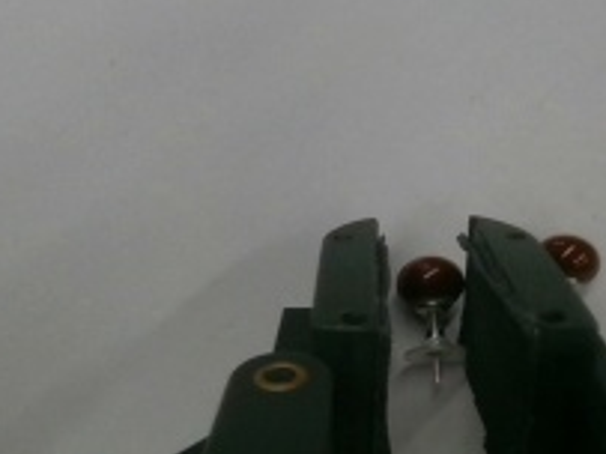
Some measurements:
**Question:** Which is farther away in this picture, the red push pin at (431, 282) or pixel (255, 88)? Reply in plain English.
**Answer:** Of the red push pin at (431, 282) and pixel (255, 88), the more distant from the viewpoint is pixel (255, 88).

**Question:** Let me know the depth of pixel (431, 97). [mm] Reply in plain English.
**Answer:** Pixel (431, 97) has a depth from the camera of 133 millimeters.

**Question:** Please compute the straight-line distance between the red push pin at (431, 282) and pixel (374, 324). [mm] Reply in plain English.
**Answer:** The distance of the red push pin at (431, 282) from pixel (374, 324) is about 24 millimeters.

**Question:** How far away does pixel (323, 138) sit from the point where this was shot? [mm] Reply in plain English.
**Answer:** The distance between the lens and pixel (323, 138) is 129 millimeters.

